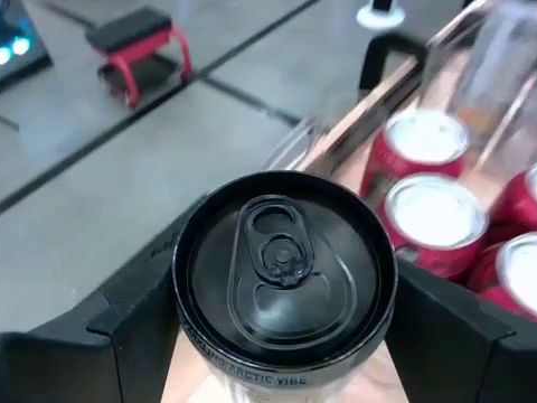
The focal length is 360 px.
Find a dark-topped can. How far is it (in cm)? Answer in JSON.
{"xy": [285, 266], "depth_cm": 8.5}
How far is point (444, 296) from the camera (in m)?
0.075
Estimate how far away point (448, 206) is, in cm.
21.1
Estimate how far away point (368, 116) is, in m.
0.441
